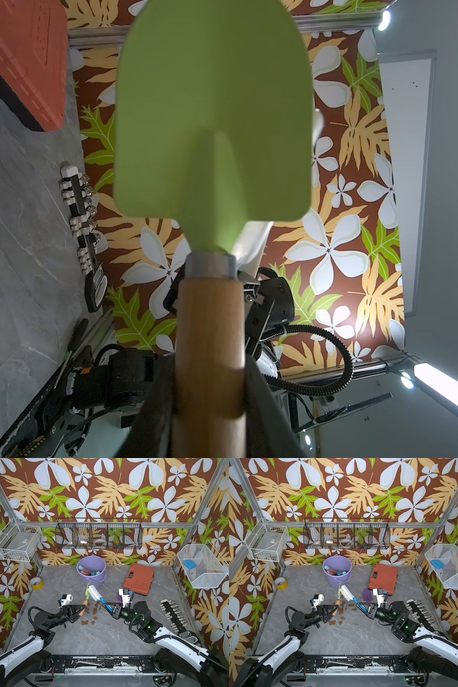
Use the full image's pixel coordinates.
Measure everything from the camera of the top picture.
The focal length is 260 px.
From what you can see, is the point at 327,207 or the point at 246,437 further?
the point at 327,207

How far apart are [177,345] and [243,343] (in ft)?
0.069

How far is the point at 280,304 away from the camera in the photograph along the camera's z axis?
329 mm

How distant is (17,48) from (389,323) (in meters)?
1.126

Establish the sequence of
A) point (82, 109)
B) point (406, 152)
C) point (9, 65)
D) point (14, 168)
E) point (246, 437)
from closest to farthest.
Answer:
point (246, 437) → point (9, 65) → point (14, 168) → point (82, 109) → point (406, 152)

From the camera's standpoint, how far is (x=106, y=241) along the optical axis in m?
0.733

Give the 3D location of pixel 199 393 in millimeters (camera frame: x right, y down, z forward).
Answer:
(-9, 43, 72)

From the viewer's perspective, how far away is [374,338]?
0.898 m

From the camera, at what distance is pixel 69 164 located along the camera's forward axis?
555mm

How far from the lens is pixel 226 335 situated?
3.04 inches

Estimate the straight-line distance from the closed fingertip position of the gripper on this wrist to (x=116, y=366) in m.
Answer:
0.432

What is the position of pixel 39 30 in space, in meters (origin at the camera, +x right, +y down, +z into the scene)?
(-0.293, -0.288, 0.368)

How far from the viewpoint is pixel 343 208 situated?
0.857 meters

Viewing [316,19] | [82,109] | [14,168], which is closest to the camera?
[14,168]

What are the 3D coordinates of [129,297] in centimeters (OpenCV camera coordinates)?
(-30.2, 19.3, 75.1)

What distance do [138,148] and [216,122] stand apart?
0.030m

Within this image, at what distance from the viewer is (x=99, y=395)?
428 mm

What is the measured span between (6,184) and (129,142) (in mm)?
376

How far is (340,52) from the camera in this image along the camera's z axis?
0.854m

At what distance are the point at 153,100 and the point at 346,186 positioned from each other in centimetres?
86.8

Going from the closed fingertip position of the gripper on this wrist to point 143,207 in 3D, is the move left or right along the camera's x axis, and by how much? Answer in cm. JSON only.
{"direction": "left", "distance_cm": 2.3}

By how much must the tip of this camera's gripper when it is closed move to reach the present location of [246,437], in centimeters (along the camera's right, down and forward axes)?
(1.4, 0.9, -1.7)

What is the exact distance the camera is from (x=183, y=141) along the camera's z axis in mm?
93

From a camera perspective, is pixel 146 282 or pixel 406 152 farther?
pixel 406 152

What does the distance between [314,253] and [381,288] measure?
0.261 metres

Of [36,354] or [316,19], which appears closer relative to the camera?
[36,354]

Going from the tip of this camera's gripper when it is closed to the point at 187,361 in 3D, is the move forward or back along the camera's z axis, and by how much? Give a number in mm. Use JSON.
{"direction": "back", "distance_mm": 20}
